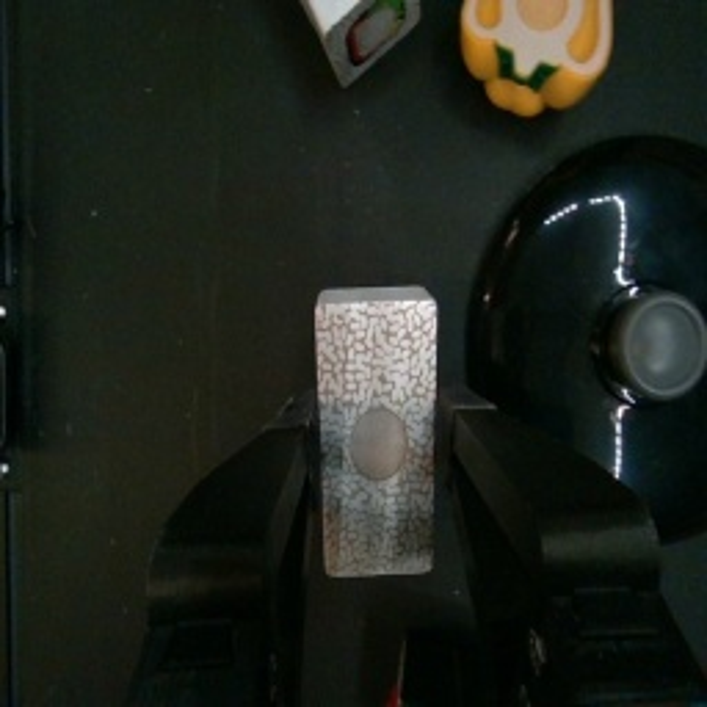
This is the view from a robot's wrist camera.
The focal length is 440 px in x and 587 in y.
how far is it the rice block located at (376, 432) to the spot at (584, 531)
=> Roughly 0.059 m in a straight line.
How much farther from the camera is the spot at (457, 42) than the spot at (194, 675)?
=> Depth difference is 0.113 m.
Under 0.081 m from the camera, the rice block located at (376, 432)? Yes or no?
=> No
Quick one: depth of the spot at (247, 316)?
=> I'd say 0.189 m.
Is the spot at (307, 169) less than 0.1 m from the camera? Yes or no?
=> No
